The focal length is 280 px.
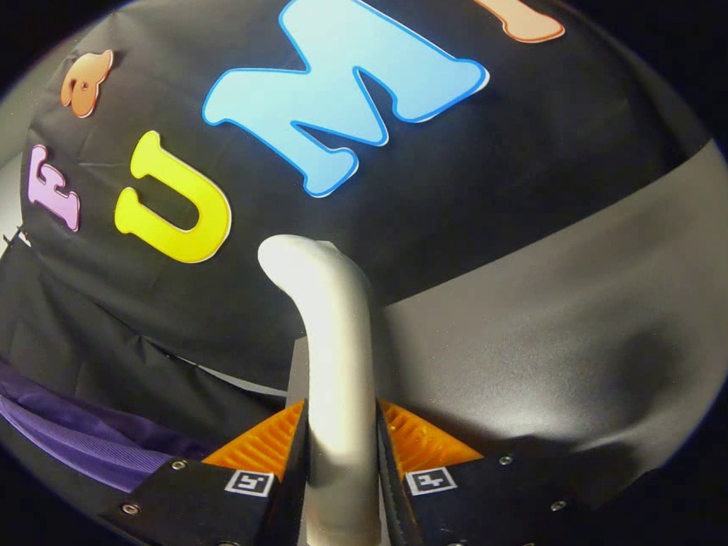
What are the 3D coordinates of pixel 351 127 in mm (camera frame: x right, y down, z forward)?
(-14, -242, 354)

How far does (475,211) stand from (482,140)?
0.141 m

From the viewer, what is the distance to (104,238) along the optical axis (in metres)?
0.510

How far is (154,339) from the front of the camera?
729 millimetres

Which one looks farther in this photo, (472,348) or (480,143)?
(480,143)

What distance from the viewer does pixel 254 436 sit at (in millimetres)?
93

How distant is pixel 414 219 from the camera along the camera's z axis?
1.533 feet

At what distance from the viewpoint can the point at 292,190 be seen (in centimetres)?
45.1

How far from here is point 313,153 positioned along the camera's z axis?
393 millimetres

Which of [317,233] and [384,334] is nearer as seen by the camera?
[384,334]

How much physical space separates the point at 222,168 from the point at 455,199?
1.328 ft

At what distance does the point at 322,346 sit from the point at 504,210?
0.421m

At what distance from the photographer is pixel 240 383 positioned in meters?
0.834

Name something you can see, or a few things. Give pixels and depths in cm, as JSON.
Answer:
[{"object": "black cloth panel", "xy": [112, 359], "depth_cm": 63.2}, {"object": "garment steamer", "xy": [337, 367], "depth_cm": 12.8}]

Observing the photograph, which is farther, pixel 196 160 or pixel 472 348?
pixel 196 160

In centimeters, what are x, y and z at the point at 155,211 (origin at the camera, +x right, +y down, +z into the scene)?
(-45.9, -16.5, 47.9)

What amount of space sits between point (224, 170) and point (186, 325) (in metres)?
0.559

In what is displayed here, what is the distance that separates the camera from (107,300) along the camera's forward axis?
2.076 feet
